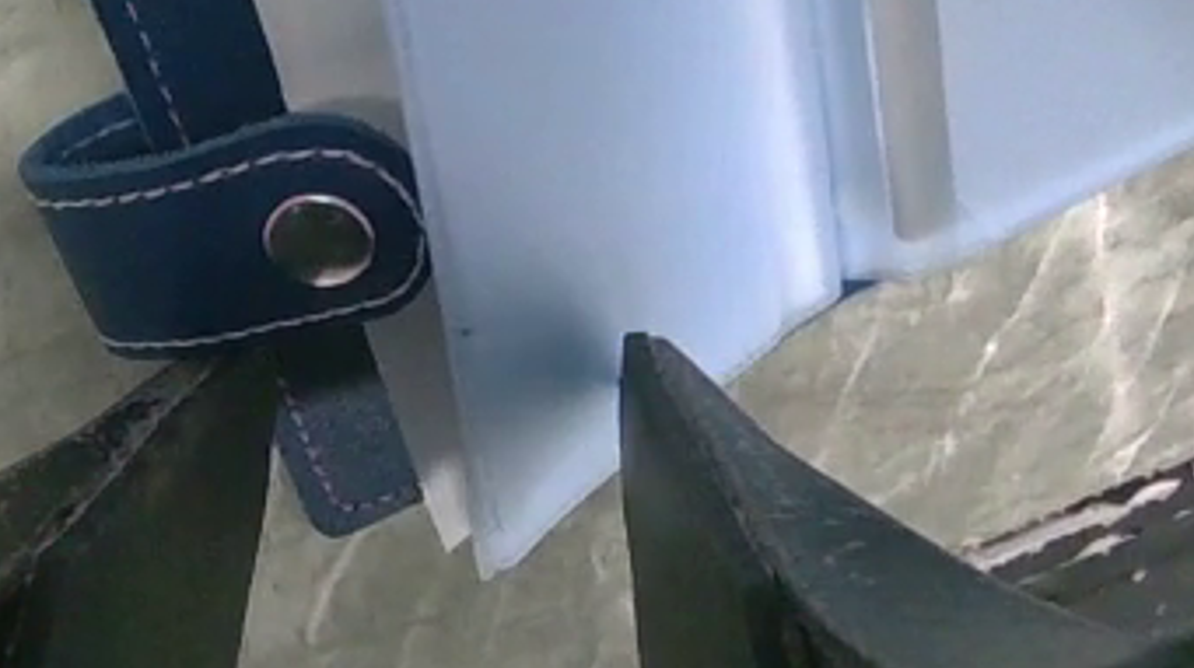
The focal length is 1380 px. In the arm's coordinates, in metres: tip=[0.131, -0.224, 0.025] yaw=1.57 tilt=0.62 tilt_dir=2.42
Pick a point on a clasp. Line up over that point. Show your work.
Clasp: pixel (309, 232)
Going straight down, the gripper lands at: (508, 374)
Offset right in the picture ≈ -0.024 m
Offset up in the picture ≈ 0.026 m
Picture right, in the arm's axes = (cos(yaw), sin(yaw)) = (cos(1.57), sin(1.57)) = (0.001, 1.000)
Picture up, in the arm's axes = (-sin(yaw), cos(yaw)) = (-1.000, 0.001)
Move = offset right · picture right + offset up · picture up = -0.024 · (0.001, 1.000) + 0.026 · (-1.000, 0.001) = (-0.026, -0.024) m
Goal = tip + move = (0.131, -0.224) + (-0.026, -0.024) = (0.105, -0.248) m
Length of the move = √((-0.026)² + (-0.024)²) = 0.035 m
Lined up to begin with (within 0.02 m)? 0.035 ≥ 0.02, so no
